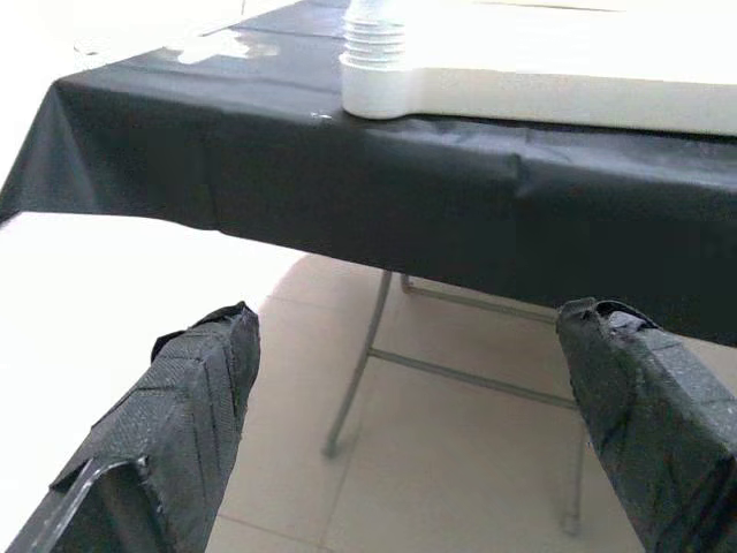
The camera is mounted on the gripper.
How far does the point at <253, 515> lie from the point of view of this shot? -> 81 centimeters
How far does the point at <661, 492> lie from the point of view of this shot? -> 7 centimeters
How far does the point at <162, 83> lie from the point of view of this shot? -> 38 centimeters
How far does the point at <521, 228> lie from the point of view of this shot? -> 28 centimeters
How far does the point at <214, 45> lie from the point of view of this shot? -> 50 centimeters
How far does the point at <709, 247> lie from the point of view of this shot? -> 25 centimeters
